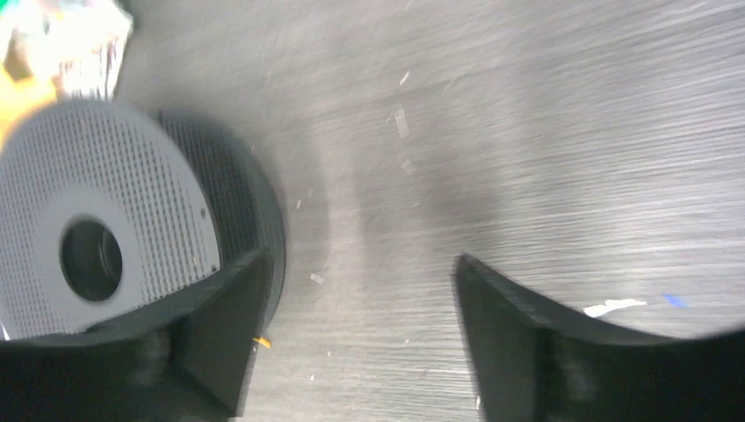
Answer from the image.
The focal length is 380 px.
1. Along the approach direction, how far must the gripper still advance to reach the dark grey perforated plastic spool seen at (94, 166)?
Around 80 millimeters
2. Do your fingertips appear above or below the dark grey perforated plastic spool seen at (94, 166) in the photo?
Below
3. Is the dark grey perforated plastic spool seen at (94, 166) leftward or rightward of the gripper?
Left
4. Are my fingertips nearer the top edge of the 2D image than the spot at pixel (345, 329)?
Yes
